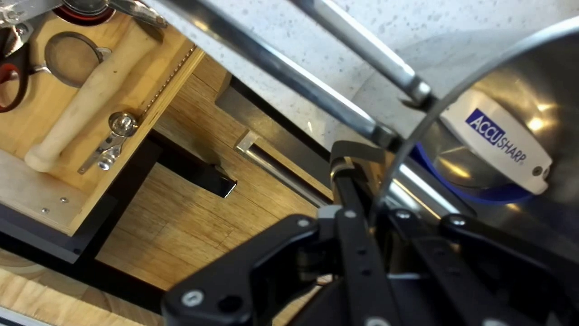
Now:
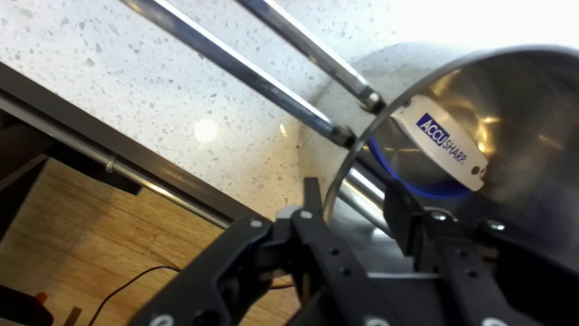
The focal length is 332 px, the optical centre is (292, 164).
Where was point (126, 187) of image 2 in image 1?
[216, 190]
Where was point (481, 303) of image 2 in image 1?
on the gripper
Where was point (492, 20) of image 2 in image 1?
out of view
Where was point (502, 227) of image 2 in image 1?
on the gripper
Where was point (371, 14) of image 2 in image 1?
out of view
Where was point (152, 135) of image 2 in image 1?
hidden
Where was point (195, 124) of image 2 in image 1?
hidden
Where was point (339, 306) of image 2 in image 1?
on the gripper
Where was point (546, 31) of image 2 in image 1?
out of view
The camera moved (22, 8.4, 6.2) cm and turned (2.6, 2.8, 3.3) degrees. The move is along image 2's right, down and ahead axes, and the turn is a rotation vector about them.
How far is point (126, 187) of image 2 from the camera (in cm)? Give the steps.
Match in image 1: (216, 190)
Lens distortion: small
Without the rotation = (216, 190) rotated by (-2.6, -2.8, -3.3) degrees = (200, 211)
Disparity in x = 200 - 126 = 74 px
Pixels from centre = 200 - 292 = -92 px
Depth = (focal length × move right - pixels from centre × move ahead) / disparity = (332 × 22 - (-92) × 6.2) / 74 = (7304 - (-570.4)) / 74 = 7874.4 / 74 = 106.4 cm
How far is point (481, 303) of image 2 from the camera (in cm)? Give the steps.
Match in image 1: it moves with the camera, so can't triangulate
Depth ≈ 7.5 cm
